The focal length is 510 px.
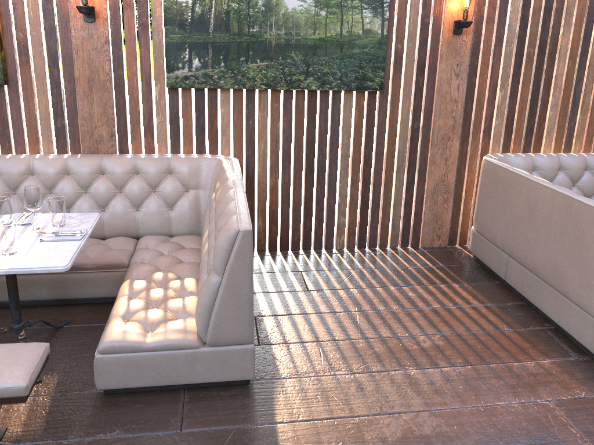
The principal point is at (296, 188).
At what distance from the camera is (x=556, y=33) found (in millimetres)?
4157

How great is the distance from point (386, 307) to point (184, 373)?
1.48 metres

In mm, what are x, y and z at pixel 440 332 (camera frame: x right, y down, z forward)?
(882, 892, 3155)

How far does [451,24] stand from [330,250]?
81.0 inches

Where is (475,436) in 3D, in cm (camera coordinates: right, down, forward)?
(81, 112, 232)

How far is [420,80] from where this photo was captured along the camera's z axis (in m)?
4.09

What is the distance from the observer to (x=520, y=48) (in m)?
4.14

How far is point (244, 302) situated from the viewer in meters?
2.46

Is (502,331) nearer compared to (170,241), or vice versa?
(502,331)

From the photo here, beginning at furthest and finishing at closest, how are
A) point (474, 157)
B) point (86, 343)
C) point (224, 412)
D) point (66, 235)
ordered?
point (474, 157) → point (86, 343) → point (66, 235) → point (224, 412)

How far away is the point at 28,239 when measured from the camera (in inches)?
105

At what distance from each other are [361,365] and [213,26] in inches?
98.0

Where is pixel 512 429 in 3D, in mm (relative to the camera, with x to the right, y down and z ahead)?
(994, 1116, 2367)

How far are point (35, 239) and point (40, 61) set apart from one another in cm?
159

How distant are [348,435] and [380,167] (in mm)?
2371

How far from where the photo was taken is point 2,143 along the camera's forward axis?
12.3 feet

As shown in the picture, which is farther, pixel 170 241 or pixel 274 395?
pixel 170 241

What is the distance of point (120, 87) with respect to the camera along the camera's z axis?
377 centimetres

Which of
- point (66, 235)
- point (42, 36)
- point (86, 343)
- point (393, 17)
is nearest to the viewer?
point (66, 235)

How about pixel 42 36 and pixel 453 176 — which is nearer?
pixel 42 36

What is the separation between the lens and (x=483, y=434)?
7.65ft

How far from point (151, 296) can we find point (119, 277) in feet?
1.93

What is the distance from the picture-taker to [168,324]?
256 cm
